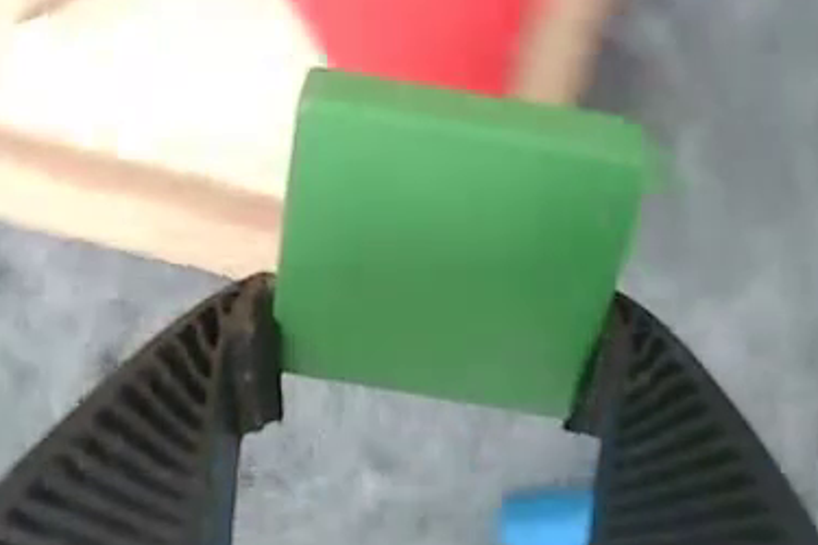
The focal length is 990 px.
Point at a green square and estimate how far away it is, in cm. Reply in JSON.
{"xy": [456, 234], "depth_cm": 10.9}
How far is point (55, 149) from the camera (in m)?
0.16
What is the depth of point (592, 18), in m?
0.15
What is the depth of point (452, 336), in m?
0.12
